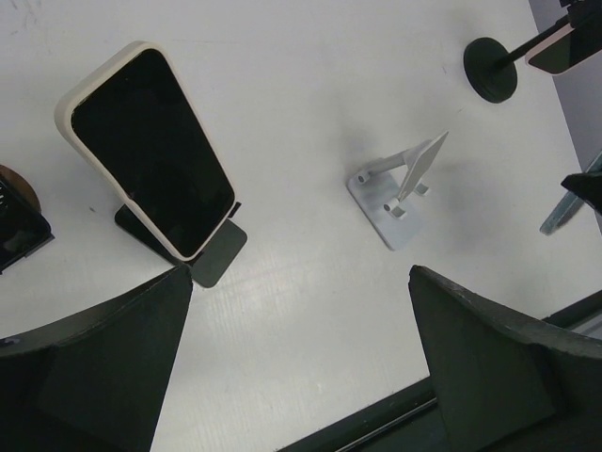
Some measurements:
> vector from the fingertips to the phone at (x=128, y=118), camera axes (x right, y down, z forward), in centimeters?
-9.7, -8.1, 5.8
